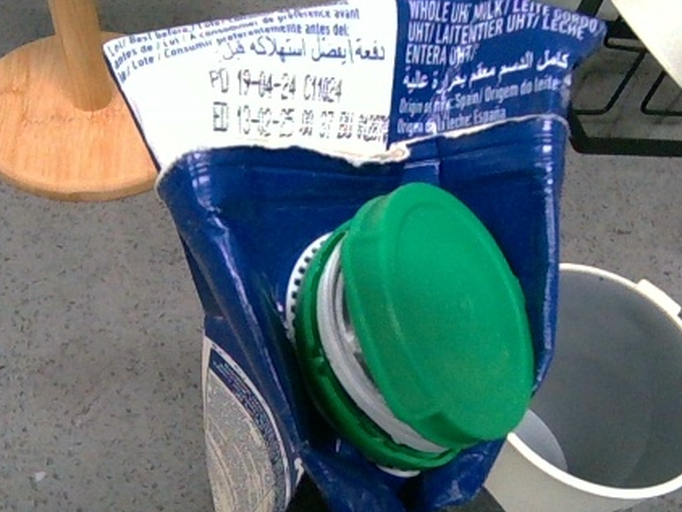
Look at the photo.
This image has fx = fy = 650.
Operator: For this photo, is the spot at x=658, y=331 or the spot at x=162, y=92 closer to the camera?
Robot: the spot at x=162, y=92
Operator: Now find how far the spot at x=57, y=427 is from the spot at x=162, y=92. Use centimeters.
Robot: 22.3 cm
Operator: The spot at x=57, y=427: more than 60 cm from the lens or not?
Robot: no
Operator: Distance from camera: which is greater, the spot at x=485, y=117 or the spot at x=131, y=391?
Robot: the spot at x=131, y=391
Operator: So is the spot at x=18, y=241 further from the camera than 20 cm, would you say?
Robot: yes
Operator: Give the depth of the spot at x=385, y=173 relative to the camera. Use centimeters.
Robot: 8.4 cm
